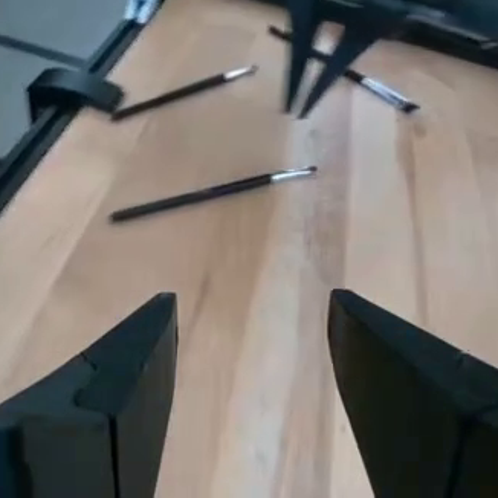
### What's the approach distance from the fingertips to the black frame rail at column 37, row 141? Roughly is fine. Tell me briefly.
Around 21 cm forward.

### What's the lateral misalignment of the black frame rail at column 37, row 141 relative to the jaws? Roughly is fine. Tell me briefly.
Should be 12 cm to the left.

